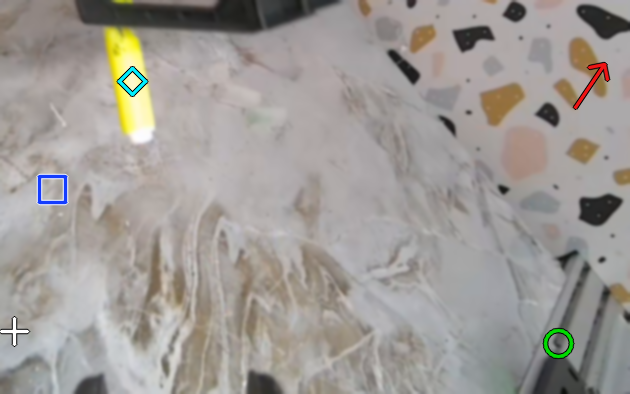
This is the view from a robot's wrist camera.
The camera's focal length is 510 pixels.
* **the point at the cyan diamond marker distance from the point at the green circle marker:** 49.0 centimetres
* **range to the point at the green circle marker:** 56.8 centimetres
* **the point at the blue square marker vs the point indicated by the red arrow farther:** the point indicated by the red arrow
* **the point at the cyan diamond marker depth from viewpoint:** 21.1 centimetres
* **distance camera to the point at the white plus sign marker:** 21.6 centimetres
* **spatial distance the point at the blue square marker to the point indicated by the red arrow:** 61.6 centimetres
